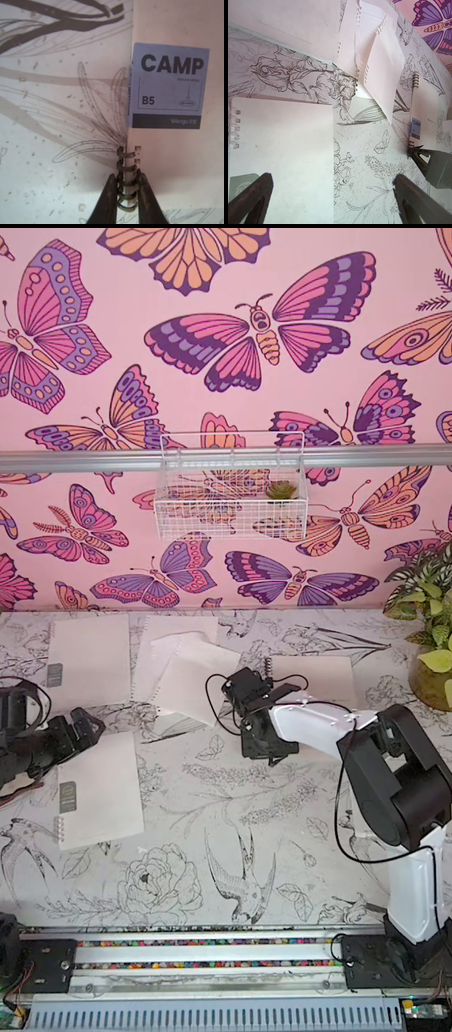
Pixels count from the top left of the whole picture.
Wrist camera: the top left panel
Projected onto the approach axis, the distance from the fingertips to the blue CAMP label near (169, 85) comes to 2.9 cm.
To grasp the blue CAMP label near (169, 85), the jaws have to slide right.
